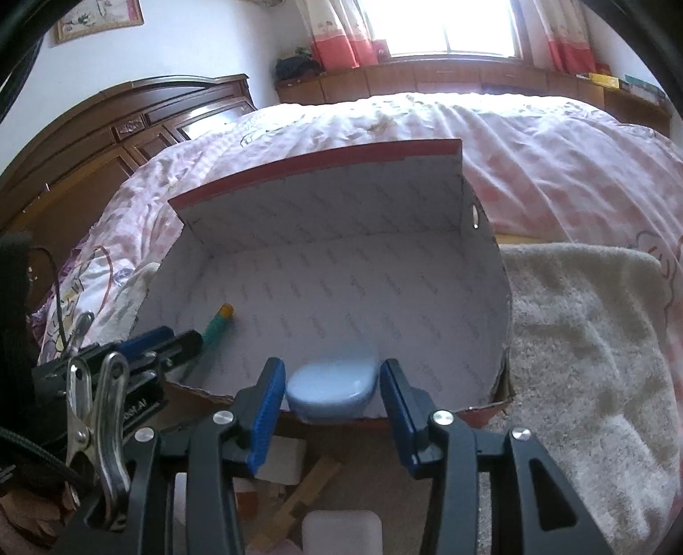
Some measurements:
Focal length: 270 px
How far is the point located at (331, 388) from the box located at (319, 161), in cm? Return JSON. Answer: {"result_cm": 15.8}
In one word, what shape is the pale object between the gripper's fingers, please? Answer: Rounded
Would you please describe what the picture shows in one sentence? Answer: A gripper holds a smooth, pale blue object in front of an open cardboard box, with a bed and a bright window behind.
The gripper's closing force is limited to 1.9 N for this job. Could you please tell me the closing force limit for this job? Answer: The closing force limit is 1.9 N.
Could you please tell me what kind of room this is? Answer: A bedroom
